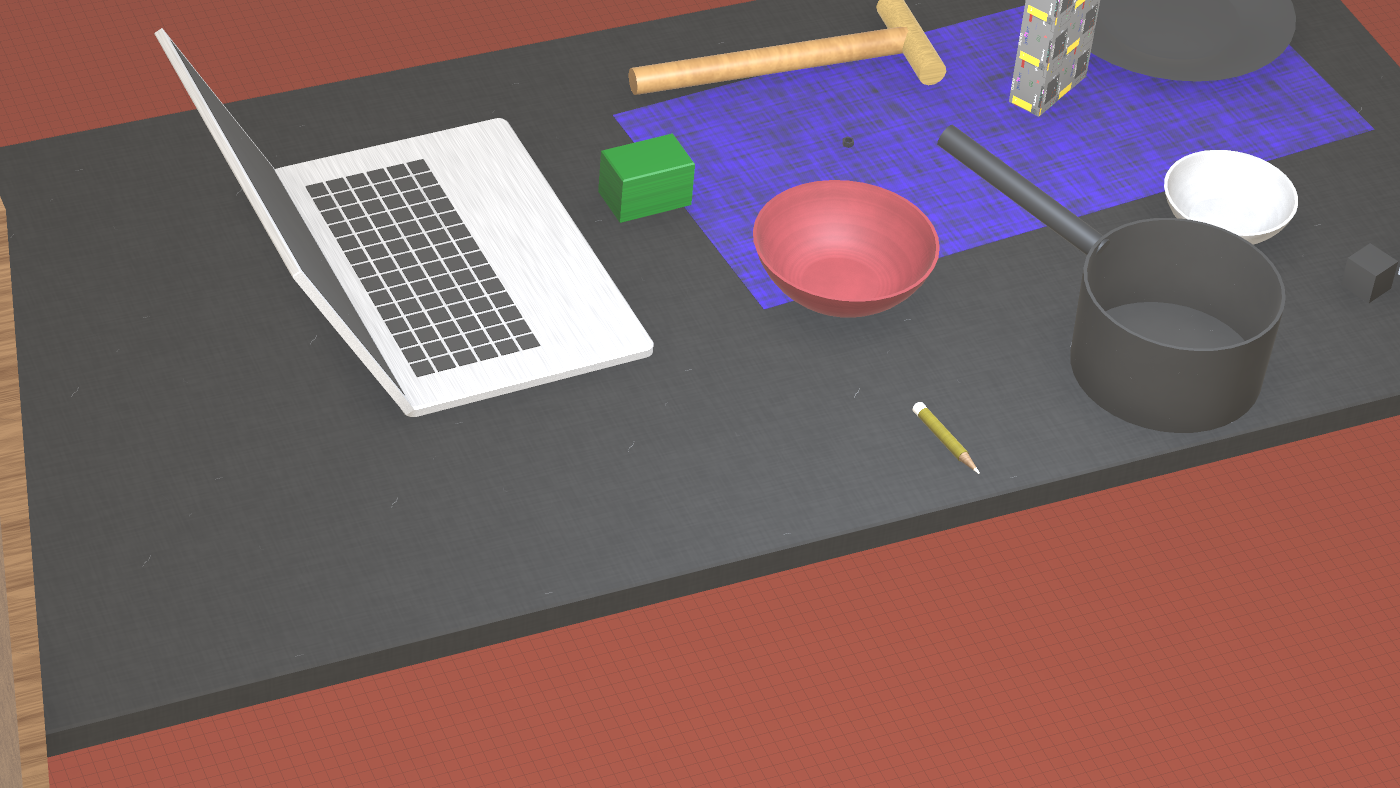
Find the depth of the hammer seen at column 802, row 56. [feet] -> 10.8 ft
I want to know how far the spot at column 363, row 238 is from the camera. [feet] -> 10.1 ft
How distant is the pot seen at column 1157, row 309 from the bowl seen at column 1231, row 193? [feet] -> 0.6 ft
Report the depth value at the pot seen at column 1157, row 309. [feet] -> 10.2 ft
The cube seen at column 1369, row 273 closer than 5 ft to the lens? -> No
From where this photo was taken, how far away is the bowl seen at column 1231, row 193? [feet] -> 10.5 ft
What is the depth value of the spot at column 447, row 476? [feet] -> 9.5 ft
The spot at column 442, row 170 closer than 5 ft to the lens? -> No
